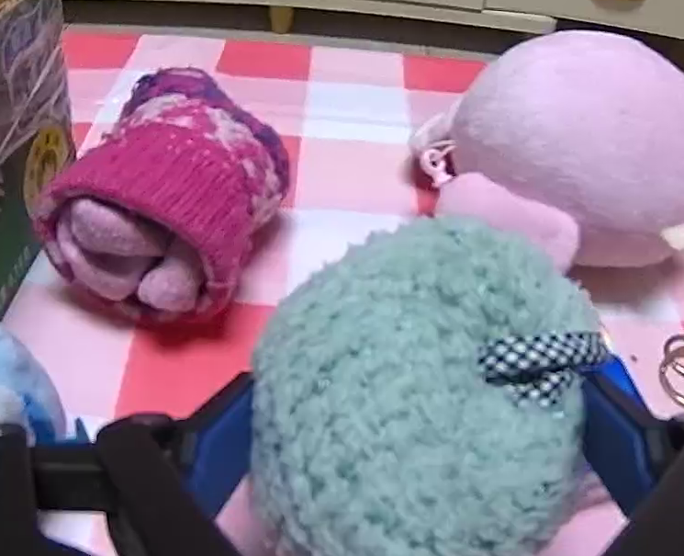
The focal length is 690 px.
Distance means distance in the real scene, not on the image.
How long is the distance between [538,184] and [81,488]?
18.9 centimetres

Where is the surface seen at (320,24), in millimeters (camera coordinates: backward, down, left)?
(-1308, -504, 50)

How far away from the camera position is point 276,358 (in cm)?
12.8

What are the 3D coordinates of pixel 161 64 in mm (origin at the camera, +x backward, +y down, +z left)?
(-359, -116, 103)

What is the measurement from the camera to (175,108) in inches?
9.07

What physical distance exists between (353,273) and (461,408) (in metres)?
0.033

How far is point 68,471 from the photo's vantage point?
8.9cm

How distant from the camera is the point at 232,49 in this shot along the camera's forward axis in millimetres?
377

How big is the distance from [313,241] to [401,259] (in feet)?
0.465

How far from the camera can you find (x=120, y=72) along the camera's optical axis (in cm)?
35.1

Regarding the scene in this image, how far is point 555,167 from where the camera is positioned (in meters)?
0.229

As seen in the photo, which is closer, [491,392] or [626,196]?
[491,392]

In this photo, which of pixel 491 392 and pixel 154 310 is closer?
pixel 491 392

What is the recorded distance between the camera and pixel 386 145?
324 mm

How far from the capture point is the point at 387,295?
5.01 inches

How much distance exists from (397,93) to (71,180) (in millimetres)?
207

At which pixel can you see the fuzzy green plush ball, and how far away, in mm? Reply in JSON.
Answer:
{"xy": [412, 408], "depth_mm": 116}

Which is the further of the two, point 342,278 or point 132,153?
point 132,153
